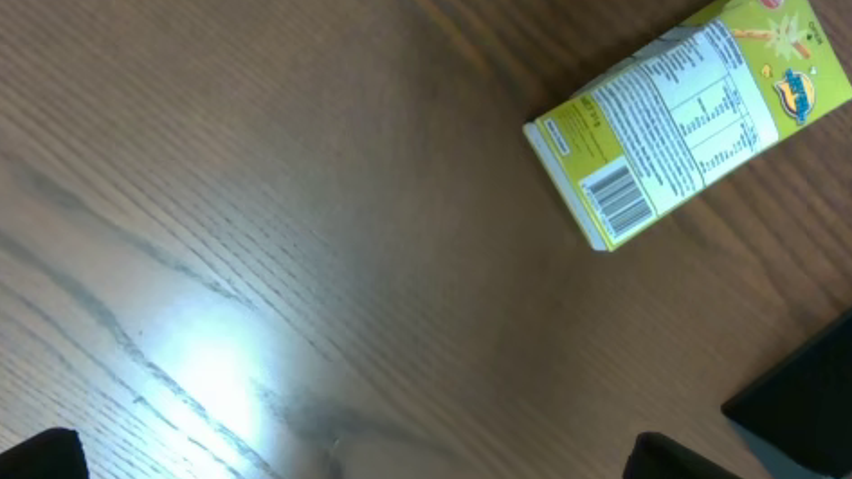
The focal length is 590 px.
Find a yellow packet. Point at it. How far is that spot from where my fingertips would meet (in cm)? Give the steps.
Where the fingertips would meet: at (343, 462), depth ≈ 9.5 cm
Yellow packet: at (735, 80), depth ≈ 28.7 cm
Forward = object depth − fingertip depth = 28.7 − 9.5 = 19.2 cm
Right of the fingertips ≈ 19.3 cm
Down from the fingertips ≈ -12.1 cm
Distance = √(forward² + right² + down²) = √(19.2² + 19.3² + (-12.1)²) = 29.8 cm
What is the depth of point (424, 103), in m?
0.32
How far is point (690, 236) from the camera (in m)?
0.33
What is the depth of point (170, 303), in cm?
33.4
